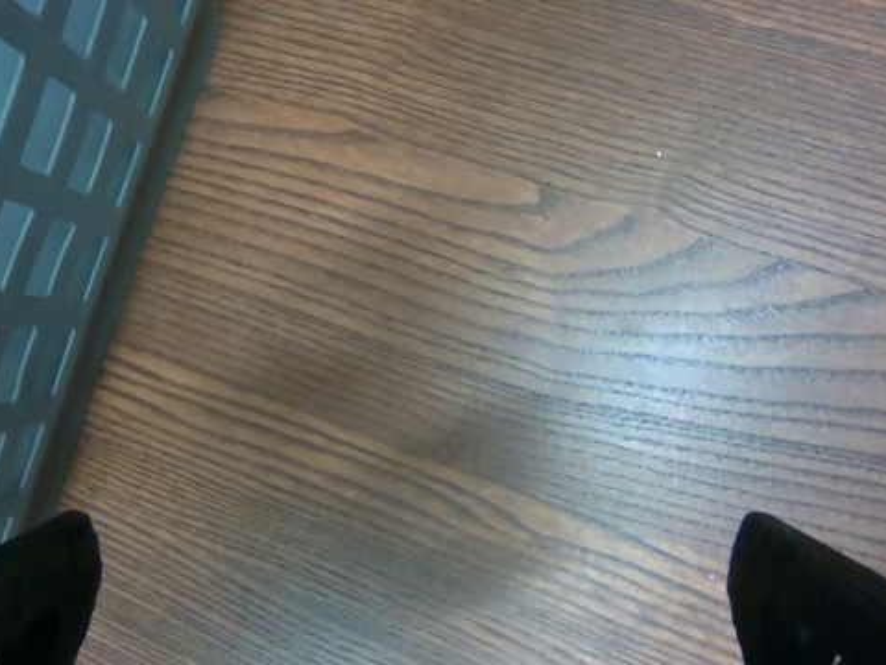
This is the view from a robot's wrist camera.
How far forward, along the gripper's axis, is the grey basket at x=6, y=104 from the tips of the jaws?
Options: 9.0 cm | 19.5 cm
9.0 cm
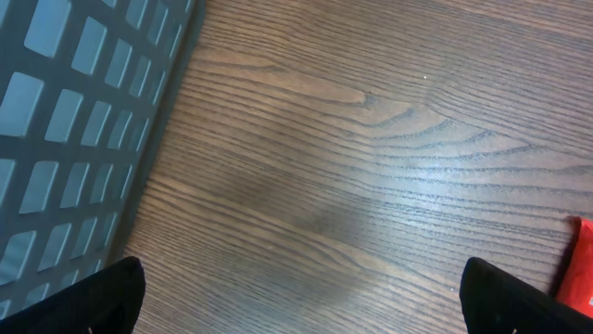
How far forward, along the gripper's axis, is the grey basket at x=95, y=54 from the tips of the jaws?
Options: 9.1 cm | 16.8 cm | 4.9 cm | 31.2 cm
9.1 cm
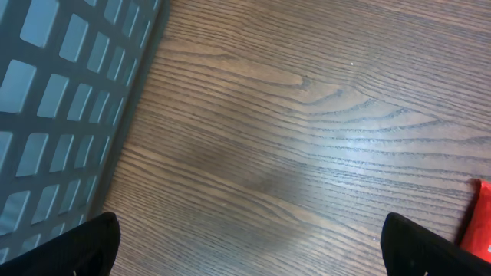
How far forward, along the gripper's axis, is the grey basket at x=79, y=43 from the tips of the jaws?
Options: 9.0 cm | 19.6 cm
9.0 cm
